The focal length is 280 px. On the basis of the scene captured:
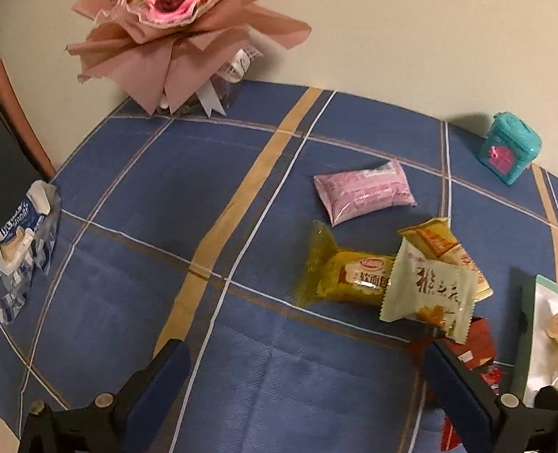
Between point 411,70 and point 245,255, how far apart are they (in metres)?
0.39

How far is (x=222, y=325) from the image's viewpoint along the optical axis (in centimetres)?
23.4

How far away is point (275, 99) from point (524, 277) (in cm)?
45.7

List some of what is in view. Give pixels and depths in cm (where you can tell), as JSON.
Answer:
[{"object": "pink bouquet", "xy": [180, 23]}, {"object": "pink pack", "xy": [365, 190], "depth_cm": 27.1}, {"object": "yellow pack", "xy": [351, 275], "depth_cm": 20.3}, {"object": "torn white wrapper", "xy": [20, 241]}]

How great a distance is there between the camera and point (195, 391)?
201 mm

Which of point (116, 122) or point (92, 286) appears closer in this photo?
point (92, 286)

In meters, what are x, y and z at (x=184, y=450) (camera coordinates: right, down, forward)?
(-0.089, 0.188, 0.169)

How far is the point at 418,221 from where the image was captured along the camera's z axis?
0.928 ft

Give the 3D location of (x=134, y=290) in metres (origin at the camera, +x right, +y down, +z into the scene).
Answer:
(-0.155, 0.062, 0.260)

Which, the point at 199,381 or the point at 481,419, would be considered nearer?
the point at 481,419

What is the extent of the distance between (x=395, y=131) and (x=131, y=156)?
0.41 m

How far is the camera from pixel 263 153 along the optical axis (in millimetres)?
357

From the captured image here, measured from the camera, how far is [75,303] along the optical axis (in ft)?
0.83

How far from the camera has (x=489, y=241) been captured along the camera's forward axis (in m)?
0.26

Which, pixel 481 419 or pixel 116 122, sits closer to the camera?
pixel 481 419

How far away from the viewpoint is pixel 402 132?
0.38 m

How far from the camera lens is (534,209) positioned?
28.7 centimetres

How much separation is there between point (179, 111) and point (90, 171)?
187 millimetres
